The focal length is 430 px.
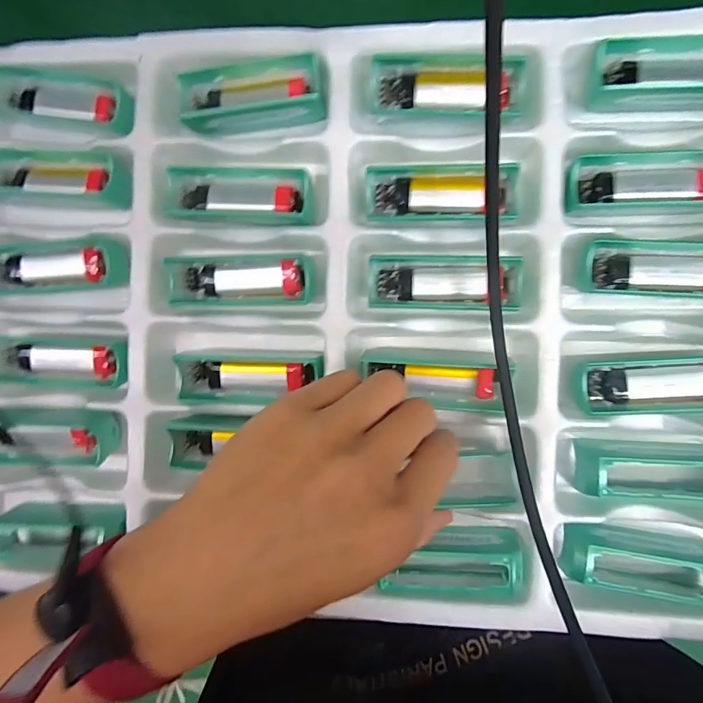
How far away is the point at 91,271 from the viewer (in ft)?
0.836

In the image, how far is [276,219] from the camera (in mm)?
236

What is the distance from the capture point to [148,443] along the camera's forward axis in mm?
254

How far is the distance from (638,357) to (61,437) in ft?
1.065

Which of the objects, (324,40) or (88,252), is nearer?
(324,40)

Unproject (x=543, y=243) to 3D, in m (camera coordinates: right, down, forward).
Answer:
(0.100, -0.056, 0.209)

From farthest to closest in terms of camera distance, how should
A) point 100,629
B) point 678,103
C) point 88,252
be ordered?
point 88,252, point 678,103, point 100,629

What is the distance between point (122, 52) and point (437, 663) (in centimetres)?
43.5

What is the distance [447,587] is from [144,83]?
321 millimetres

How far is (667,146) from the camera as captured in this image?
0.677 feet

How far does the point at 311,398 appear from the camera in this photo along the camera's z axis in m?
0.178

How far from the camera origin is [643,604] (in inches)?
8.30

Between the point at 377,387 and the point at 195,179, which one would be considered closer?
the point at 377,387

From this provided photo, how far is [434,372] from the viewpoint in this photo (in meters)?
0.226

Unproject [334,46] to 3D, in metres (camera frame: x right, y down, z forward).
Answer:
(-0.008, -0.161, 0.220)

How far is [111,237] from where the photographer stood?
25.1 centimetres

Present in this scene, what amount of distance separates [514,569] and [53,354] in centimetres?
28.2

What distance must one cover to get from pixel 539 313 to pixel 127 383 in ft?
0.749

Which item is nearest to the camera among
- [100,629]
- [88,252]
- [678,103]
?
[100,629]

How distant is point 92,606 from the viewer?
0.153 meters

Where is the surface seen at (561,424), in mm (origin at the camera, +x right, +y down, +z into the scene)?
(110, 37, 213)

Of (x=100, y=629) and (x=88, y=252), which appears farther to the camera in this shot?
(x=88, y=252)

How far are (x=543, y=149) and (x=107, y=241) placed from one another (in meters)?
0.243
